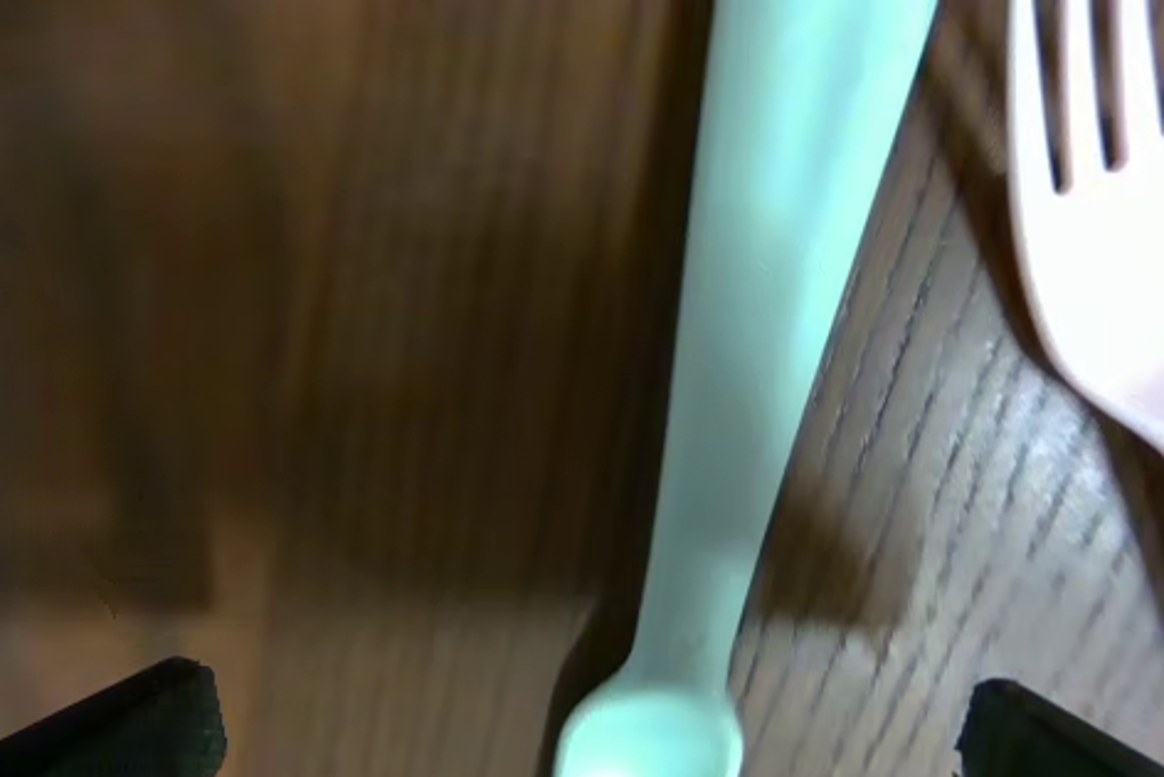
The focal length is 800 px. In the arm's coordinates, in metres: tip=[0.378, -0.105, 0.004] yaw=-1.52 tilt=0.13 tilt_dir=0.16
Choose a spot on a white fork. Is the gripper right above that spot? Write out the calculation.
White fork: at (1147, 242)
Where the gripper would land: (586, 648)
Gap right in the picture ≈ 0.063 m
Gap up in the picture ≈ 0.056 m
Picture right, in the arm's axes = (cos(yaw), sin(yaw)) = (cos(-1.52), sin(-1.52)) = (0.051, -0.999)
Picture up, in the arm's axes = (-sin(yaw), cos(yaw)) = (0.999, 0.051)
Move = gap right × picture right + gap up × picture up = 0.063 × (0.051, -0.999) + 0.056 × (0.999, 0.051) = (0.059, -0.060) m
Target = tip + move = (0.378, -0.105) + (0.059, -0.060) = (0.437, -0.165) m
Length of the move = √(0.059² + (-0.060)²) = 0.084 m
Lined up (within 0.02 m)? 0.084 ≥ 0.02, so no
